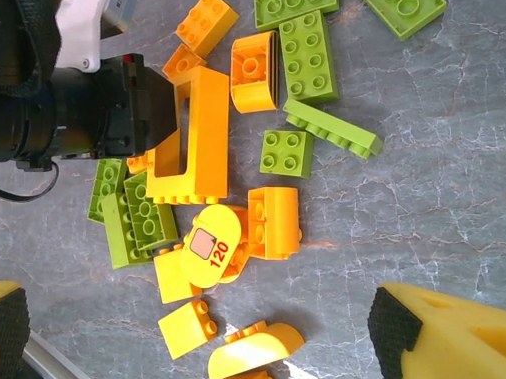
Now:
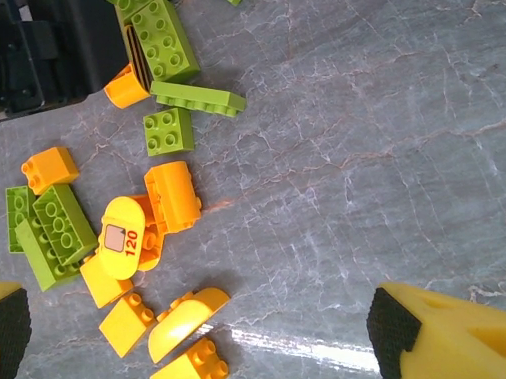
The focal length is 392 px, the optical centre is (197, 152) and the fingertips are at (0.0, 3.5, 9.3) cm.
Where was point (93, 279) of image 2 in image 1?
[165, 274]
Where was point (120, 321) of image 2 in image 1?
[182, 323]
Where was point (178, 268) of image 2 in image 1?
[256, 292]
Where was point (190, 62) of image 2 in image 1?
[333, 88]
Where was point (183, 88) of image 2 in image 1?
[317, 113]
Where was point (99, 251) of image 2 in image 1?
[181, 250]
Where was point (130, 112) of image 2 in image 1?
[248, 119]
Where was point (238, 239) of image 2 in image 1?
[331, 286]
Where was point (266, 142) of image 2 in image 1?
[394, 196]
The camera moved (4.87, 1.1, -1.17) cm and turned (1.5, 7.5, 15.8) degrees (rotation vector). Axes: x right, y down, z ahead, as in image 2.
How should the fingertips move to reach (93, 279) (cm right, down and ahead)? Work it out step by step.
In image 1: (165, 274)
Lens distortion: small
Without the rotation = (165, 274) rotated by (-1.5, -7.5, -15.8) degrees = (150, 298)
Shift in x = 150 - 93 = 57 px
Pixels from centre = 150 - 197 = -47 px
Depth = (focal length * move right - pixels from centre * move ahead) / shift = (392 * 4.87 - (-47) * (-1.17)) / 57 = (1909.04 - 54.99) / 57 = 1854.05 / 57 = 32.5 cm
Right of the camera = (x - centre x) * depth / focal length = (93 - 197) * 32.5 / 392 = -8.6 cm
Down from the camera = (y - centre y) * depth / focal length = (279 - 152) * 32.5 / 392 = 10.5 cm
Offset = (right, down, depth) - fingertips = (-8.6, 10.5, 32.5) - (0.0, 3.5, 9.3) = (-8.6, 7.0, 23.2) cm
Between the fingers? no
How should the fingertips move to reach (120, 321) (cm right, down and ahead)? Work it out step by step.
In image 1: (182, 323)
Lens distortion: small
Without the rotation = (182, 323) rotated by (-1.5, -7.5, -15.8) degrees = (180, 341)
Shift in x = 180 - 120 = 60 px
Pixels from centre = 180 - 197 = -17 px
Depth = (focal length * move right - pixels from centre * move ahead) / shift = (392 * 4.87 - (-17) * (-1.17)) / 60 = (1909.04 - 19.89) / 60 = 1889.15 / 60 = 31.5 cm
Right of the camera = (x - centre x) * depth / focal length = (120 - 197) * 31.5 / 392 = -6.2 cm
Down from the camera = (y - centre y) * depth / focal length = (321 - 152) * 31.5 / 392 = 13.6 cm
Offset = (right, down, depth) - fingertips = (-6.2, 13.6, 31.5) - (0.0, 3.5, 9.3) = (-6.2, 10.1, 22.2) cm
Between the fingers? no
